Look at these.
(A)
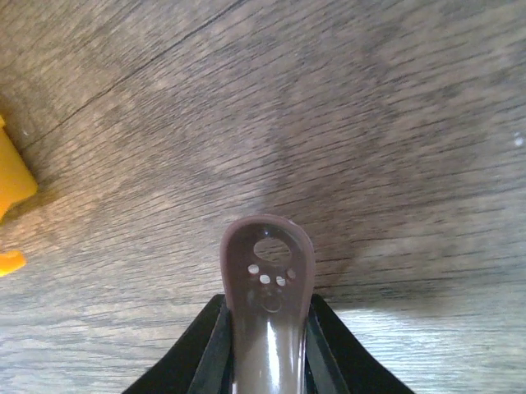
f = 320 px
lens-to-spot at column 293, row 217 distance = 4in
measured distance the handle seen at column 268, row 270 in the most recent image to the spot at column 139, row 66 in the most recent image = 3in
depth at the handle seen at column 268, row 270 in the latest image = 4in
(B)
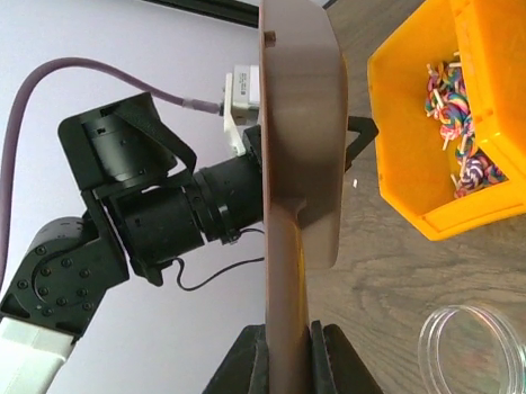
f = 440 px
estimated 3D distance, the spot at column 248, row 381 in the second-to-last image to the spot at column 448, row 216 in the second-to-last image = 3in
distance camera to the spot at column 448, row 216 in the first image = 3in
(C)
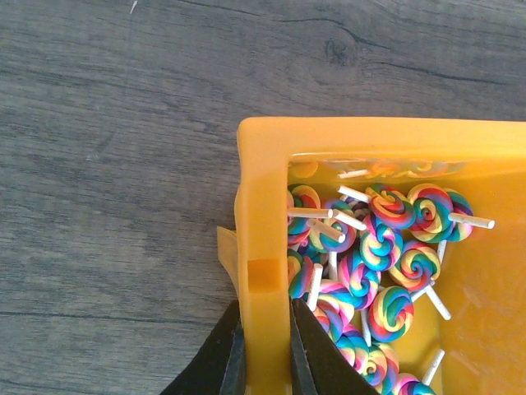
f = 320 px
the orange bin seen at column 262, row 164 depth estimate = 3in
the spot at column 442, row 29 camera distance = 7in
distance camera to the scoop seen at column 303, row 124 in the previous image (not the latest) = 4in
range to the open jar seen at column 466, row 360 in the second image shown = 10in
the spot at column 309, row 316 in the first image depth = 3in
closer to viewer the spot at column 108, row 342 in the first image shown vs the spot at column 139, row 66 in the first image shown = the spot at column 139, row 66 in the first image shown
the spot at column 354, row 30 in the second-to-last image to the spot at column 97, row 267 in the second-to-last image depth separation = 12in
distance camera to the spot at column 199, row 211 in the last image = 6in
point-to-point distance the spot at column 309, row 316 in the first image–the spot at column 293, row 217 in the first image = 1in
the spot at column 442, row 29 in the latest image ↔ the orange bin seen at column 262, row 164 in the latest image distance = 7in
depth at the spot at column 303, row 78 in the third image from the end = 3in
